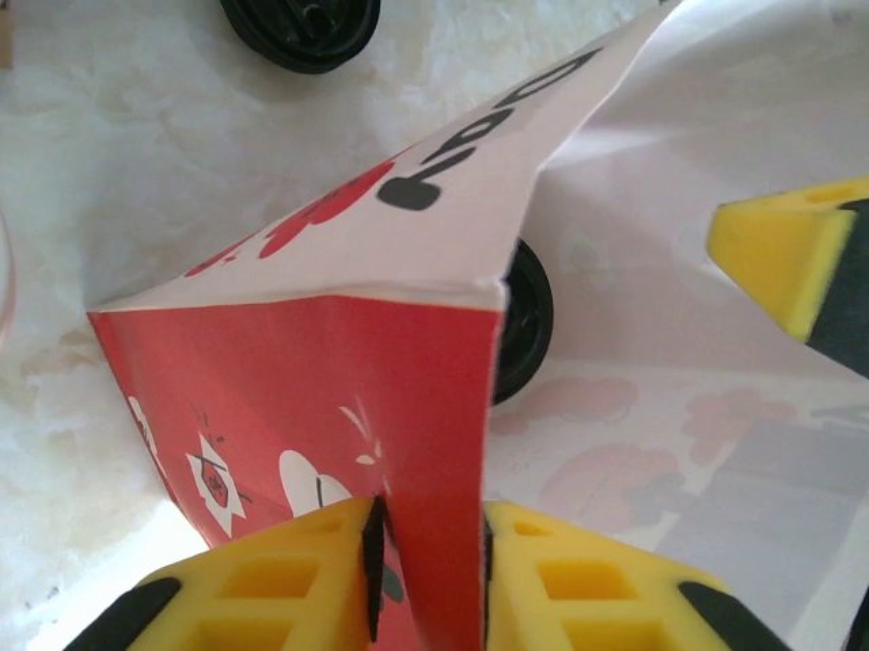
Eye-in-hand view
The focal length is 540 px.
Q: Which horizontal direction in the frame should the gripper slide to line up with the black lid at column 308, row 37?
A: left
Q: Which direction in the image, down or up, should the black lid be moved toward the paper bag at column 312, row 369?
A: down
Q: Is the paper bag at column 312, row 369 currently to the right of your hand? (yes/no)
A: No
Q: Is the black lid at a larger or smaller distance from the camera than the paper bag at column 312, row 369? Say farther or closer.
A: farther
